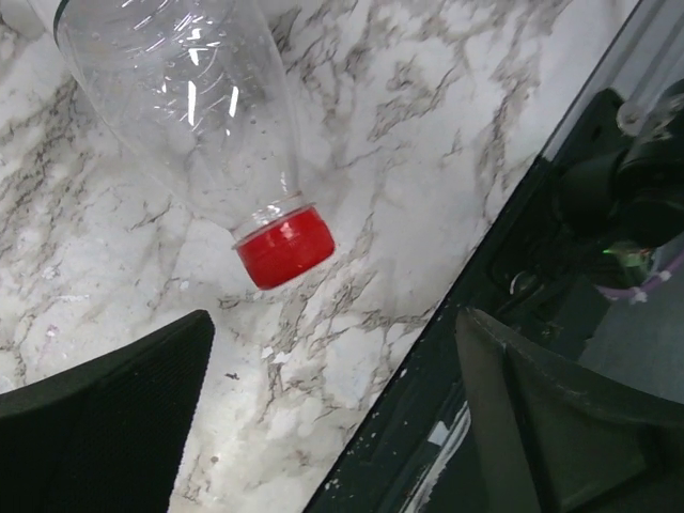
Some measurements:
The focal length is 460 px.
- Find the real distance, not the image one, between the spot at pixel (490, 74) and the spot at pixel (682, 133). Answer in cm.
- 15.0 centimetres
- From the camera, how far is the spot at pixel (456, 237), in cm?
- 34.6 centimetres
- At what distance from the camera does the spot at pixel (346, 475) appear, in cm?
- 31.7 centimetres
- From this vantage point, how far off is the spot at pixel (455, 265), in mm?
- 345 millimetres
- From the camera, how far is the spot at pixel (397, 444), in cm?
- 32.8 centimetres
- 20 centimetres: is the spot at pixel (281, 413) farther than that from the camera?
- yes
